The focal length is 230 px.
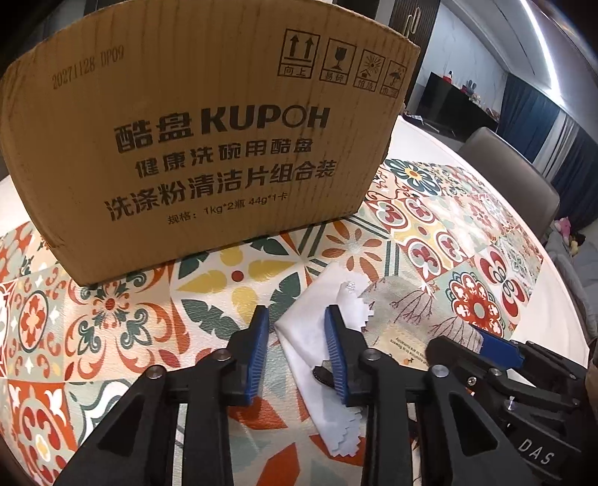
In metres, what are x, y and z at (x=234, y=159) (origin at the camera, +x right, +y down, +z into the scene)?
(-0.030, -0.046, 0.102)

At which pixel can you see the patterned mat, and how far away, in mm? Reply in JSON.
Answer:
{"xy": [123, 329], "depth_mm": 104}

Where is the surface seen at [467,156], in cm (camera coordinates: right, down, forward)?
(52.4, -29.9, 51.0)

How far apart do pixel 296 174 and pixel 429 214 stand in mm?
186

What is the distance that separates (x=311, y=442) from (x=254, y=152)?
149mm

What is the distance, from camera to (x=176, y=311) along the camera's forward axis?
4.71 inches

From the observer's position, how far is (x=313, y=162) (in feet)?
0.415

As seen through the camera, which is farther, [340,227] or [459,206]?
[459,206]

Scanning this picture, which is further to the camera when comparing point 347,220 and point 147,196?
point 347,220

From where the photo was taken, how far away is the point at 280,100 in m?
0.087

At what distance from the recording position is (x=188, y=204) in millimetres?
109

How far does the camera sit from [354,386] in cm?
6.7

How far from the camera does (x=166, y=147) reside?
80mm

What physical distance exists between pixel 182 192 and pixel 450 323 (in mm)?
166

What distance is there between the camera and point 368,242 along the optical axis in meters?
0.183

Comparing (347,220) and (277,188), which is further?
(347,220)

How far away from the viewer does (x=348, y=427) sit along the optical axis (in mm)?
93

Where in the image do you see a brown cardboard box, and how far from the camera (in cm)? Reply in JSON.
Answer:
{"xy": [206, 150], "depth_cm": 9.1}

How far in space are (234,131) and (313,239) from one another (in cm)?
10.3

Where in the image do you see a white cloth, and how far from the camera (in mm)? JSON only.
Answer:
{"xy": [295, 355], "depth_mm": 114}
